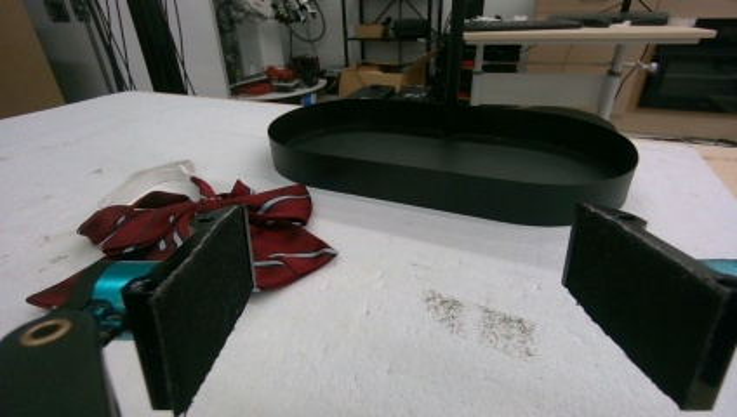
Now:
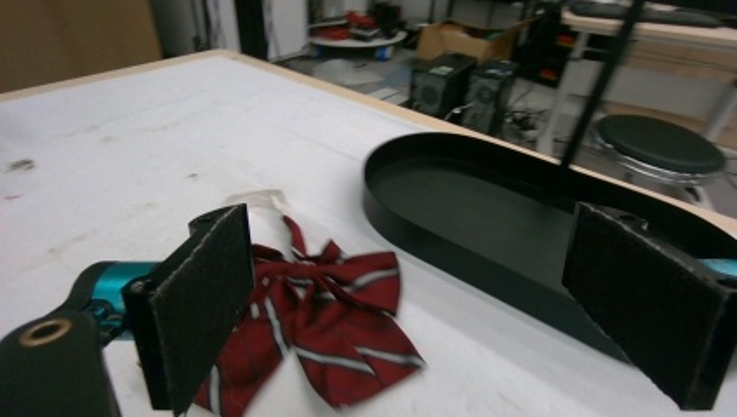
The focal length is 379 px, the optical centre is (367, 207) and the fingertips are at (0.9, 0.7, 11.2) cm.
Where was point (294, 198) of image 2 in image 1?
[205, 170]
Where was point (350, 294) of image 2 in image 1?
[260, 214]
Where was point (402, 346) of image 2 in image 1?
[314, 245]
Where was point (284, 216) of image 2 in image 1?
[192, 177]
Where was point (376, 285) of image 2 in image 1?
[286, 204]
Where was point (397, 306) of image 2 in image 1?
[308, 220]
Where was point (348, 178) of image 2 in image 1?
[259, 150]
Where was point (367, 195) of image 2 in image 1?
[273, 147]
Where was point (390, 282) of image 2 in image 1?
[300, 202]
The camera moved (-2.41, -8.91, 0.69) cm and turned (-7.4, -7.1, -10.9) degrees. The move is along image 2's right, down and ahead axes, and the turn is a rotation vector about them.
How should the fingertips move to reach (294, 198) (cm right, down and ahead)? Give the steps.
Same point in image 1: (205, 170)
Lens distortion: small
With the camera's turn undone = (205, 170) rotated by (7.4, 7.1, 10.9) degrees = (269, 97)
Shift in y = 97 - 198 = -101 px
Pixels from centre = 97 - 207 = -110 px
Depth = (focal length · move down - pixels from centre · move ahead) / shift = (379 · (-8.91) - (-110) · 0.69) / (-101) = (-3376.89 - (-75.9)) / (-101) = -3300.99 / (-101) = 32.7 cm
Right of the camera = (x - centre x) · depth / focal length = (294 - 367) · 32.7 / 379 = -6.3 cm
Down from the camera = (y - centre y) · depth / focal length = (198 - 207) · 32.7 / 379 = -0.8 cm
Offset = (right, down, depth) - fingertips = (-6.3, -0.8, 32.7) - (0.9, 0.7, 11.2) = (-7.2, -1.5, 21.5) cm
Between the fingers? no
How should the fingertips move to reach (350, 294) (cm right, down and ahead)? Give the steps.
Same point in image 1: (260, 214)
Lens distortion: small
With the camera's turn undone = (260, 214) rotated by (7.4, 7.1, 10.9) degrees = (313, 150)
Shift in y = 150 - 294 = -144 px
Pixels from centre = 150 - 207 = -57 px
Depth = (focal length · move down - pixels from centre · move ahead) / shift = (379 · (-8.91) - (-57) · 0.69) / (-144) = (-3376.89 - (-39.33)) / (-144) = -3337.56 / (-144) = 23.2 cm
Right of the camera = (x - centre x) · depth / focal length = (350 - 367) · 23.2 / 379 = -1.0 cm
Down from the camera = (y - centre y) · depth / focal length = (294 - 207) · 23.2 / 379 = 5.3 cm
Offset = (right, down, depth) - fingertips = (-1.0, 5.3, 23.2) - (0.9, 0.7, 11.2) = (-1.9, 4.6, 12.0) cm
Between the fingers? no
